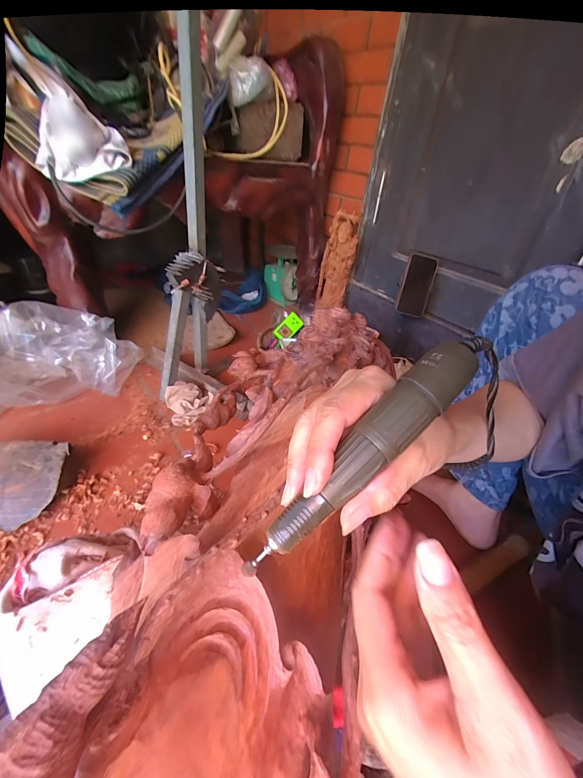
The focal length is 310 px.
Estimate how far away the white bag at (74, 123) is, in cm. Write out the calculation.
Opposite edges: (29, 73), (130, 166)
Actual size ≈ 23.0 cm
Apparent size = √((130 − 29)² + (166 − 73)²) = 137 px
Distance = focal length × actual size ÷ apparent size = 310 × 23.0 ÷ 137 = 52.0 cm
